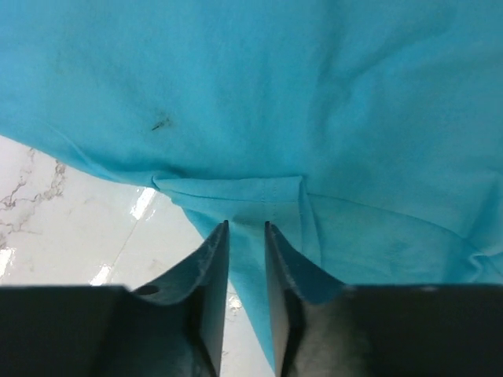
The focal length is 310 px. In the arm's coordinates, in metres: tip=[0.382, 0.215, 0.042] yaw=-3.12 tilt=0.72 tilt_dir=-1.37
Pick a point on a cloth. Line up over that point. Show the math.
Cloth: at (341, 122)
Spot straight below the gripper: (250, 223)
Error right in the image ≈ 0.045 m
Error up in the image ≈ 0.053 m
Image right, in the arm's axes = (cos(yaw), sin(yaw)) = (cos(-3.12), sin(-3.12)) = (-1.000, -0.022)
Image up, in the arm's axes = (-sin(yaw), cos(yaw)) = (0.022, -1.000)
Move = error right × image right + error up × image up = 0.045 × (-1.000, -0.022) + 0.053 × (0.022, -1.000) = (-0.044, -0.054) m
New position = tip + move = (0.382, 0.215) + (-0.044, -0.054) = (0.338, 0.161) m
Length of the move = √((-0.044)² + (-0.054)²) = 0.070 m
Lined up before moving (within 0.02 m)? 0.070 ≥ 0.02, so no
